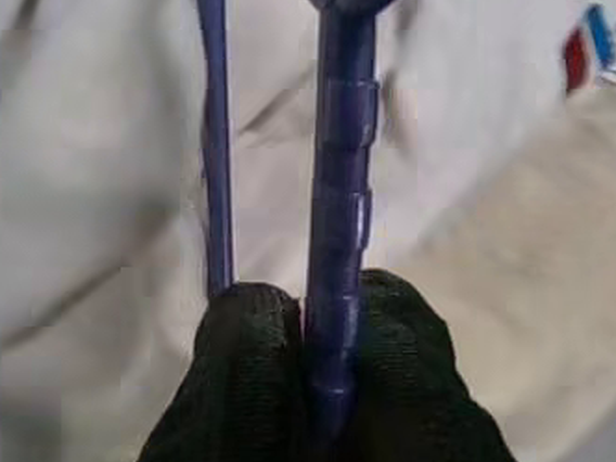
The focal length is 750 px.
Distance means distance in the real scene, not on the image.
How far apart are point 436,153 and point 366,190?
0.157 meters

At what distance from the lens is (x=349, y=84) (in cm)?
7.1

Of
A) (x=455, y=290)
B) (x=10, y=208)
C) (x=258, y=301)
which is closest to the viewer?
(x=258, y=301)

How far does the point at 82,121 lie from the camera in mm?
123

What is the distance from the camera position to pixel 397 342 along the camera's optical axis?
0.253 feet

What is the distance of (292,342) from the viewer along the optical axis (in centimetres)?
7.8

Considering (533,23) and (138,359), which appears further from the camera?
(533,23)

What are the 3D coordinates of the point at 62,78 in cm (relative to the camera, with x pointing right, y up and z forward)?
(-4.1, 2.5, 12.1)

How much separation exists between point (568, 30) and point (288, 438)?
0.272 metres

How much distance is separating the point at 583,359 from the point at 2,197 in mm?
245

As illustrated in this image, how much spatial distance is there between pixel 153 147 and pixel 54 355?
41 mm

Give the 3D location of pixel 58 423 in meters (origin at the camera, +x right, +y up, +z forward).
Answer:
(-0.045, -0.035, 0.131)

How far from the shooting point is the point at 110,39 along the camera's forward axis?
0.127 m

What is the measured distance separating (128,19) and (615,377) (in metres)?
0.261

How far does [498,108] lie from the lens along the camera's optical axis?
0.259 meters

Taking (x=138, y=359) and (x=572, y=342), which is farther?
(x=572, y=342)

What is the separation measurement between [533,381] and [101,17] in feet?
0.672

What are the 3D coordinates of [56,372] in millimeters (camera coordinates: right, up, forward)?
(-44, -25, 128)

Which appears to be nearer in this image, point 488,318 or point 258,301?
point 258,301

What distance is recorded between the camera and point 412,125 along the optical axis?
0.703ft

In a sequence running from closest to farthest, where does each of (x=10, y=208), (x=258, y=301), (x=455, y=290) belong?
(x=258, y=301) < (x=10, y=208) < (x=455, y=290)

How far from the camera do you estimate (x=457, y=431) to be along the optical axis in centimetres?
6.7

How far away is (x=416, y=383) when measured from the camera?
0.072 meters
